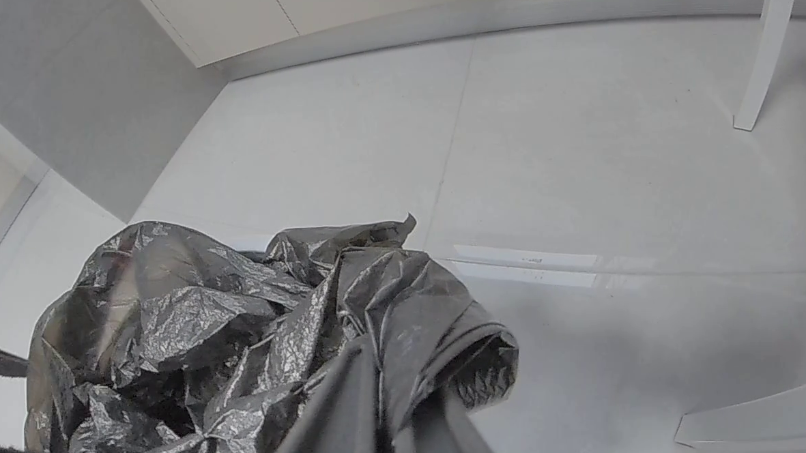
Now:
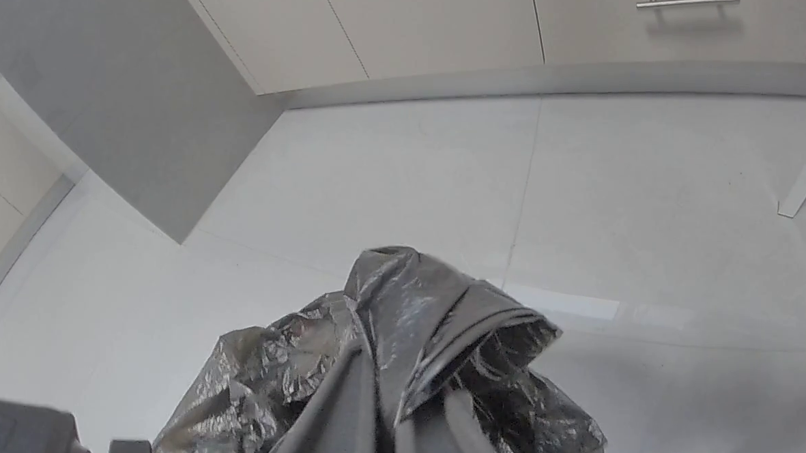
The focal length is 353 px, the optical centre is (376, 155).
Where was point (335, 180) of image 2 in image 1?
[270, 140]
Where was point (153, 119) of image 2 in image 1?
[90, 97]
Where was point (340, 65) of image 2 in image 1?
[270, 24]
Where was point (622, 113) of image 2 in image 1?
[557, 43]
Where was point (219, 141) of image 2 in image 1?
[160, 116]
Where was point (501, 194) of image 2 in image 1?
[431, 132]
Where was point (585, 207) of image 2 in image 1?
[518, 135]
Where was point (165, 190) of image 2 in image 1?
[107, 167]
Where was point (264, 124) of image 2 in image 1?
[207, 98]
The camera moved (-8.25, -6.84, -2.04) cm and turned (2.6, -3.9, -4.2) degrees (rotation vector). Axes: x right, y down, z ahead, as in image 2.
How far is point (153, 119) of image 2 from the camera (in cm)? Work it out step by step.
In image 1: (90, 97)
Lens distortion: too large to triangulate
Estimated depth ≈ 76.8 cm
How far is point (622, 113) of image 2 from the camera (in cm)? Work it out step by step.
In image 1: (557, 43)
Lens distortion: too large to triangulate
Estimated depth ≈ 56.6 cm
